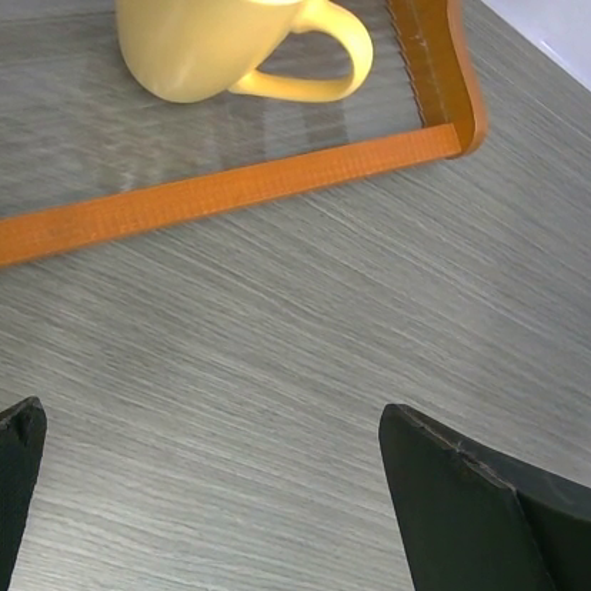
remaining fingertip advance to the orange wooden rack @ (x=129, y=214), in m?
0.140
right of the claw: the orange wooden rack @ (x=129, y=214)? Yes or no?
No.
